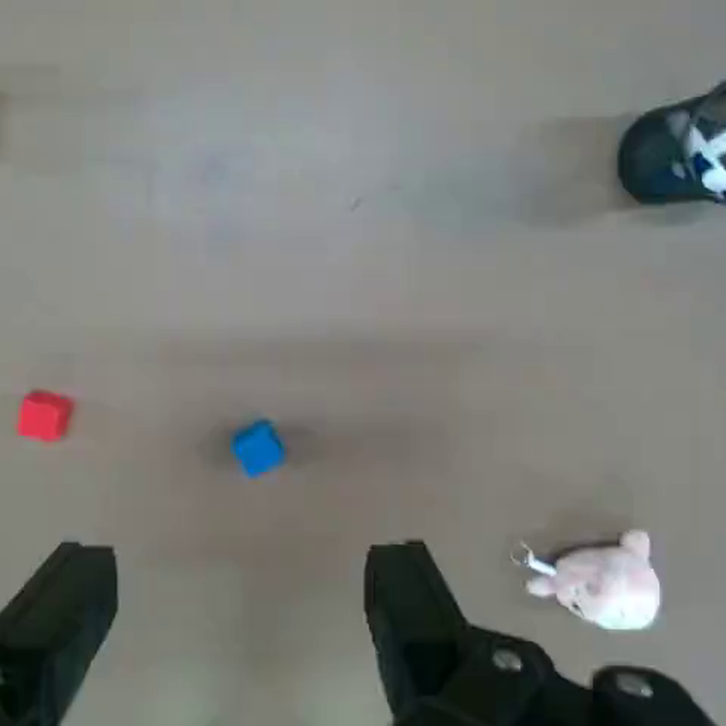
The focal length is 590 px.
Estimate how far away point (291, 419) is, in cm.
56.4
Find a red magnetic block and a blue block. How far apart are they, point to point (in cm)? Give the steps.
Red magnetic block: at (44, 412), depth ~ 51.8 cm
Blue block: at (256, 445), depth ~ 53.2 cm
Difference in the image plane ~ 19.0 cm
Depth difference = 53.2 - 51.8 = 1.4 cm
Total distance = sqrt(difference in the image plane**2 + depth difference**2) = sqrt(19.0**2 + 1.4**2) = 19.1 cm
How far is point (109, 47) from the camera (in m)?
0.50
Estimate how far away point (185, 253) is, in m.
0.53
